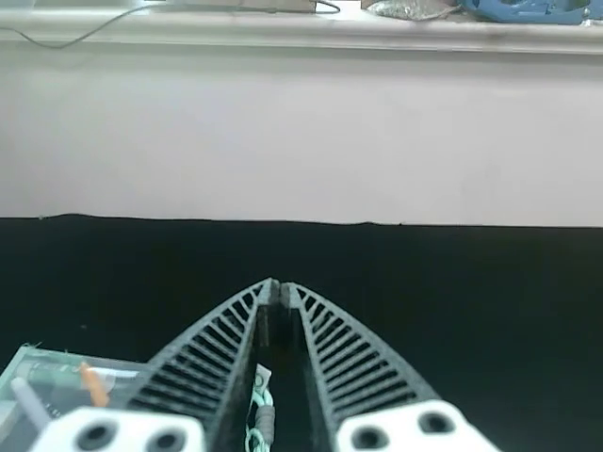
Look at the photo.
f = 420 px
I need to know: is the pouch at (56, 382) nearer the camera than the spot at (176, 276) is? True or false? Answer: True
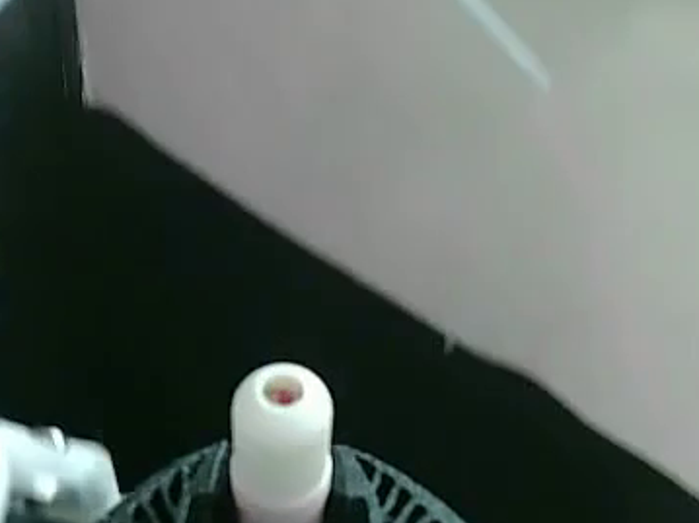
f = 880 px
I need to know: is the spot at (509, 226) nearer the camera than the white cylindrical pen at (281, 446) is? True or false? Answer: False
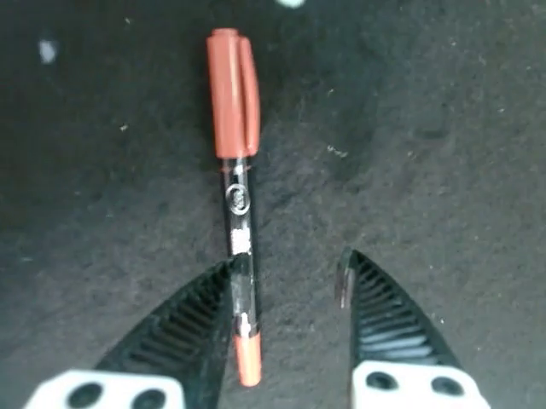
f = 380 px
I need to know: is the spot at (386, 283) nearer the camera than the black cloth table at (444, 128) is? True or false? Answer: True
